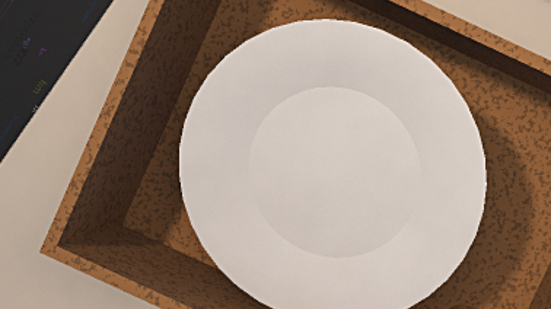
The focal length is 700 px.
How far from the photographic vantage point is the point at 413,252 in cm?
54.8

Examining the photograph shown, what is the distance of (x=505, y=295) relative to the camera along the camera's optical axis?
2.068ft

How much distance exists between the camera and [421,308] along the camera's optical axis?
0.648m

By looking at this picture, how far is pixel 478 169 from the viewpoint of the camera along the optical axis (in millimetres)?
511

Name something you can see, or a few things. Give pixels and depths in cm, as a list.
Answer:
- plate (333,171): 56.1 cm

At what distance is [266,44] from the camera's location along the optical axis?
1.781 ft

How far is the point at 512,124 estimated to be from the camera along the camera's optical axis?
0.623m

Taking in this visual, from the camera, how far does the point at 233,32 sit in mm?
675

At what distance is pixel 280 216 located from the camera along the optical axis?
583 mm

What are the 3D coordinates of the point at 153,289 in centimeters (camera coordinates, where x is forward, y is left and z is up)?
(57.9, 9.2, -10.6)
